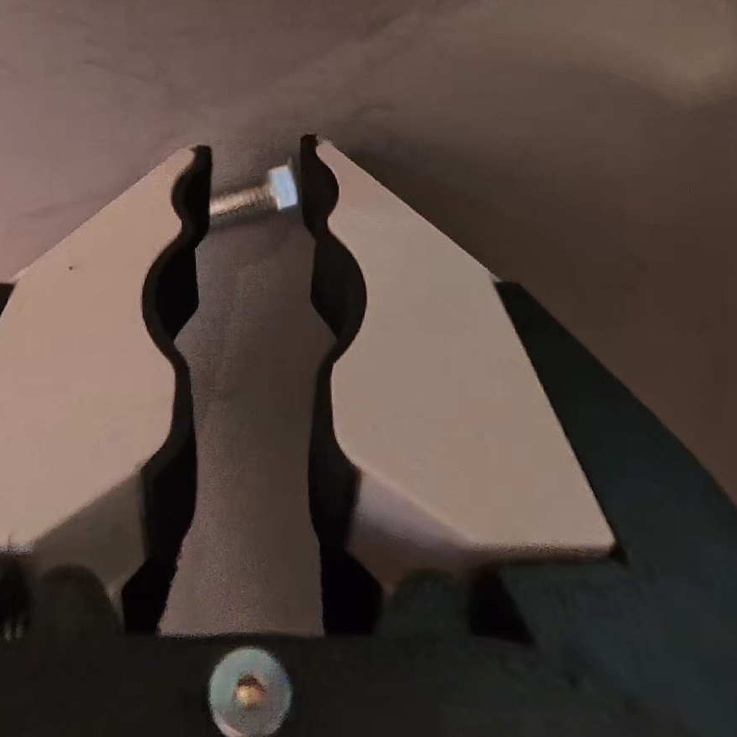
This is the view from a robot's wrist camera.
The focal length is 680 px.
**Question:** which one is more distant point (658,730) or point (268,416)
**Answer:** point (268,416)

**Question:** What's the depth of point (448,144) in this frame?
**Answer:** approximately 17.1 centimetres

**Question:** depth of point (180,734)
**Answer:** approximately 5.2 centimetres

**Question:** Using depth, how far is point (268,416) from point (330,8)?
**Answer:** approximately 10.7 centimetres

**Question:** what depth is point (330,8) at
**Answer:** approximately 15.9 centimetres

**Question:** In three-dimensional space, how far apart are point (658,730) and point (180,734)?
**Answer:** approximately 3.3 centimetres

